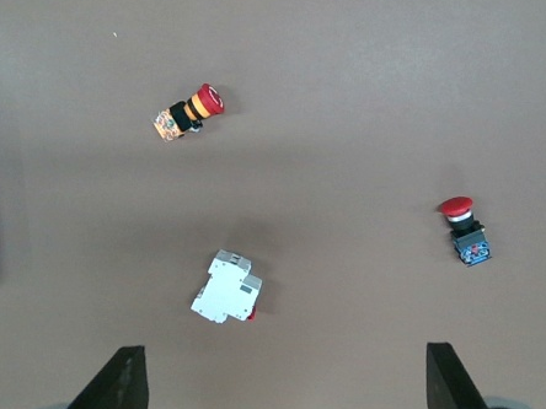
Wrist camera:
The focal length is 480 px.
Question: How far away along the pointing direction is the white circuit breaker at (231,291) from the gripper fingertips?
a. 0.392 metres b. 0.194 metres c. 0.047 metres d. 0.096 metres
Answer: a

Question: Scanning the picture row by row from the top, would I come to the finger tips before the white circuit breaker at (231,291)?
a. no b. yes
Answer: a

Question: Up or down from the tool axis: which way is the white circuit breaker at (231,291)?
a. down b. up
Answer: a

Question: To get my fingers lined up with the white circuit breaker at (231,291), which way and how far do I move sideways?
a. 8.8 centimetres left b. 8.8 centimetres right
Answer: a

